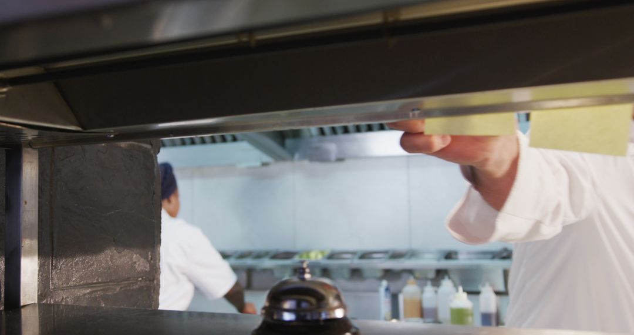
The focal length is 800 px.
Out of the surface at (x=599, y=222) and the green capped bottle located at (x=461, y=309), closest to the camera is the surface at (x=599, y=222).
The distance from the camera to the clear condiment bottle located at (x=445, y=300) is 12.2 feet.
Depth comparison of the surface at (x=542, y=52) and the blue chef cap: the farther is the blue chef cap.
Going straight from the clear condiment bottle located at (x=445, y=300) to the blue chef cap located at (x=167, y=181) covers 4.6 feet.
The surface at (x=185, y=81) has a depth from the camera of 5.9 feet.
